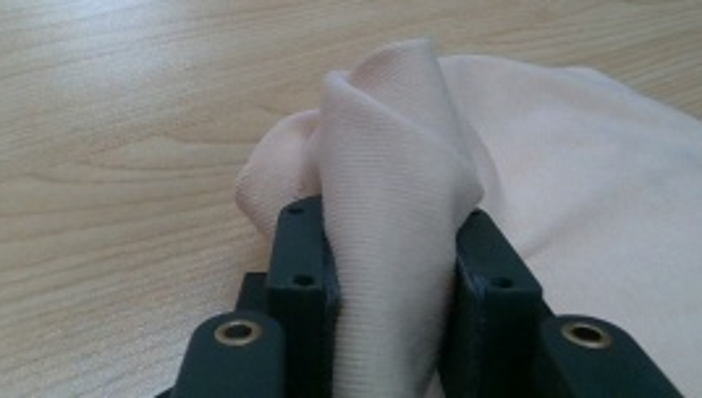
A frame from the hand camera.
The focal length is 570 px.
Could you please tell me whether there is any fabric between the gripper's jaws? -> Yes, there is.
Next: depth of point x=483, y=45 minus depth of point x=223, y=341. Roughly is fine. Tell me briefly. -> About 14 cm further away.
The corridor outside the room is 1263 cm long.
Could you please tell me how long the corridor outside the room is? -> The corridor outside the room is 1263 cm long.
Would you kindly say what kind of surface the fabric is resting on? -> A light wood-grain surface
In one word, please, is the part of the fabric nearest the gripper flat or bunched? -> Bunched
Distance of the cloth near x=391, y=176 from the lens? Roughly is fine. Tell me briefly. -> 9 cm or so.
